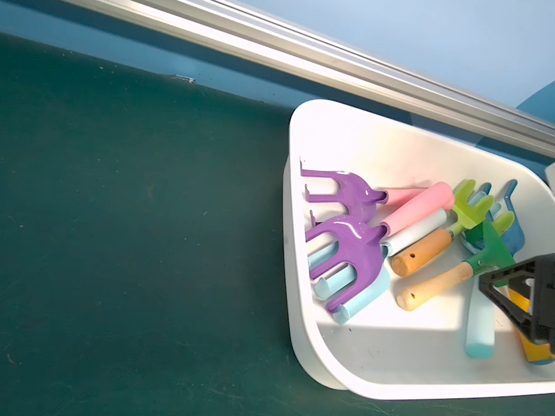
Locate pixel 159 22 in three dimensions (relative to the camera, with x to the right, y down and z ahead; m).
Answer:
(-0.099, -0.148, 0.291)

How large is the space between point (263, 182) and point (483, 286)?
0.228m

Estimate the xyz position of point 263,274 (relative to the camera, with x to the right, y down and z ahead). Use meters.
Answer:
(-0.011, 0.053, 0.257)

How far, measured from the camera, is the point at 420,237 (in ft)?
0.979

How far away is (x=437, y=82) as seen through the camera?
0.364 metres

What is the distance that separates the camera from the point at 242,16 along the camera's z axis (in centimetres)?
30.1

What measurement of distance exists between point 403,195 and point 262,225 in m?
0.158

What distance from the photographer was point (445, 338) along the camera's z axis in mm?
270

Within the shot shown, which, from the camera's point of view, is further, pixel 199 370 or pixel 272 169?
pixel 272 169

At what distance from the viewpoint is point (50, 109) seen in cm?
28.3

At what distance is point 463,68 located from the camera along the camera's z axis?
1.228 ft

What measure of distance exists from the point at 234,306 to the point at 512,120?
41.3 cm

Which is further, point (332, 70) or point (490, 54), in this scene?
point (490, 54)

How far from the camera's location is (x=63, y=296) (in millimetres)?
212

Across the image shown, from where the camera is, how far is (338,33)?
0.346 m

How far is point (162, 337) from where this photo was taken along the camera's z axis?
0.213 meters

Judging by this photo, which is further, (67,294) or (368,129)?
(368,129)

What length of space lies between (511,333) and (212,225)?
1.074ft

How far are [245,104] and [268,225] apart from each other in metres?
0.142

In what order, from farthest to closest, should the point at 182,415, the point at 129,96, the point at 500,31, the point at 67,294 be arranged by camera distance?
the point at 500,31 > the point at 129,96 > the point at 67,294 > the point at 182,415

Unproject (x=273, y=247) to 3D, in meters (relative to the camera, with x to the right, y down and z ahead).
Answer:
(-0.002, 0.034, 0.273)

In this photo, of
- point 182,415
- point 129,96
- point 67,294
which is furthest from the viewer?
point 129,96

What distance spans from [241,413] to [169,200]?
0.541ft
